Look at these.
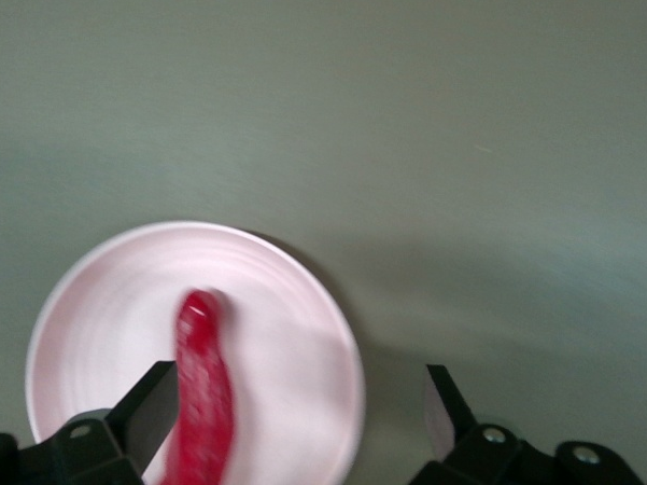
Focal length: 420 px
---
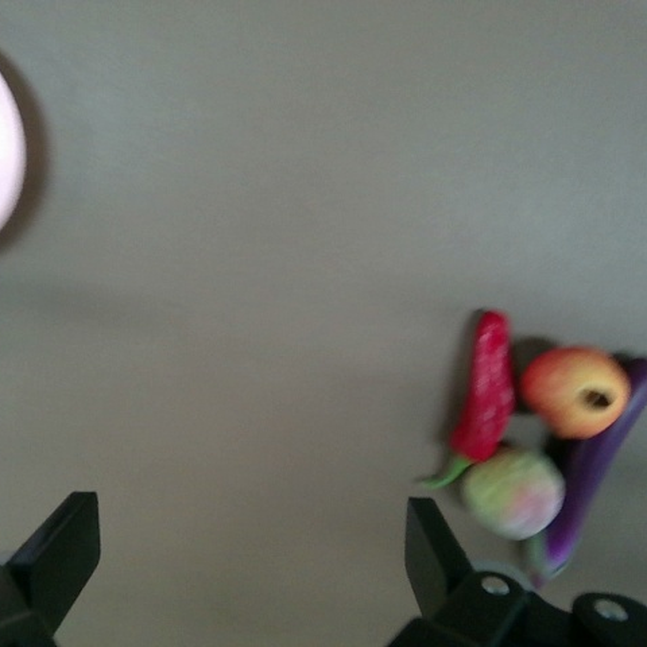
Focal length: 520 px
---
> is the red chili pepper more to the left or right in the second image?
Right
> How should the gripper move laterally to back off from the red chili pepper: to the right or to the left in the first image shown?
Right
